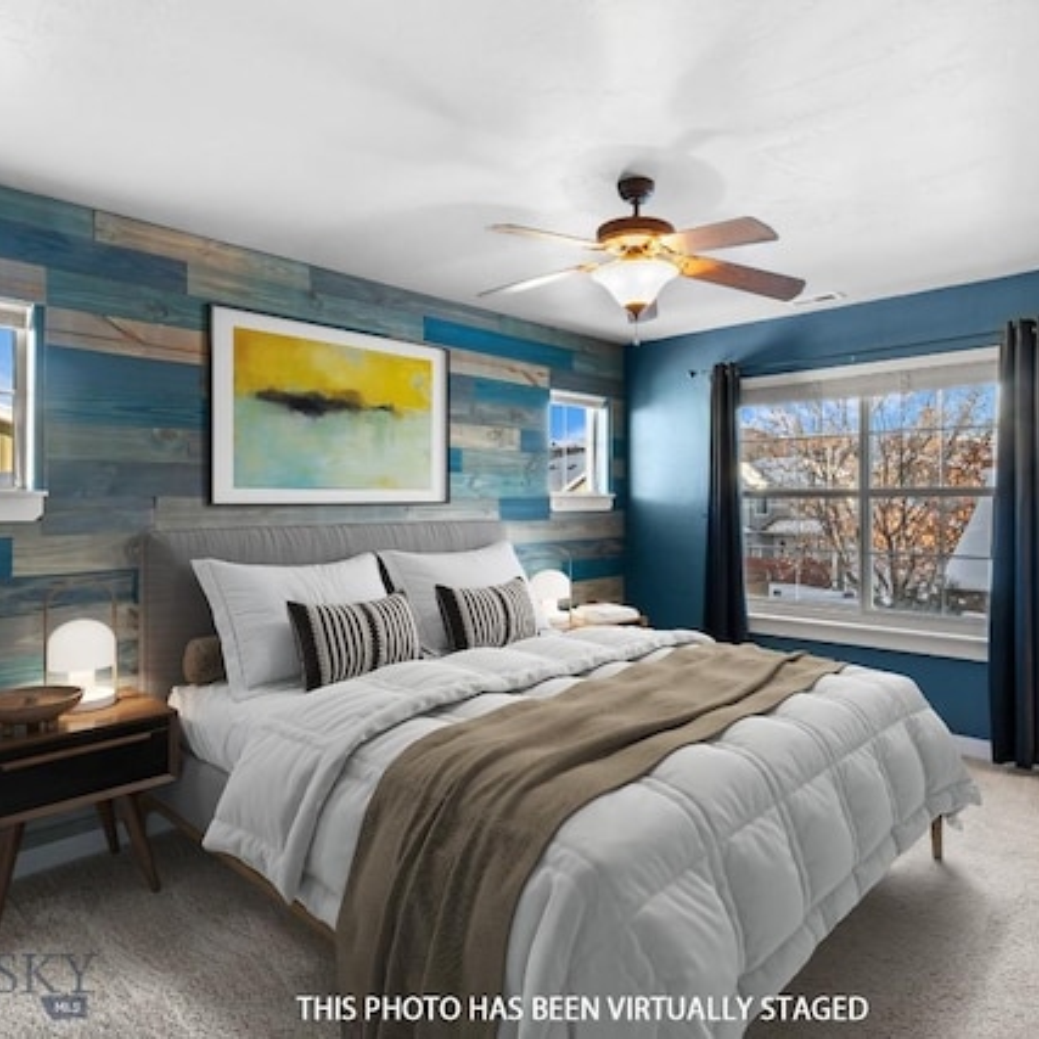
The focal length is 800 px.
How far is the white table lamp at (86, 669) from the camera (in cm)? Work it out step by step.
Opposite edges: (81, 618), (81, 709)
True span: about 32.3 cm
Span in pixels = 709 - 618 = 91 px
Distance = focal length * true span / span in pixels = 800 * 32.3 / 91 = 284.0 cm
